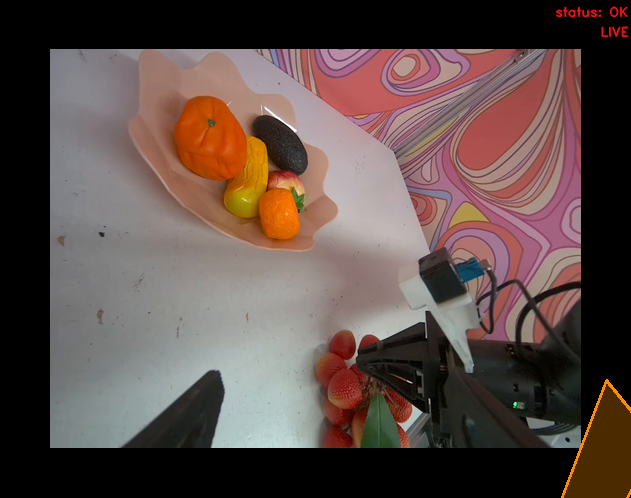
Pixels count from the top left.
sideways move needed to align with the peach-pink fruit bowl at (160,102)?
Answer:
174 millimeters left
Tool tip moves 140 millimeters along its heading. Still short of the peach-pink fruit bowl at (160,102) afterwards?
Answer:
yes
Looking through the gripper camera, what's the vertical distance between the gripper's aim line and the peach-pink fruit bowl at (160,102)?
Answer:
110 millimeters up
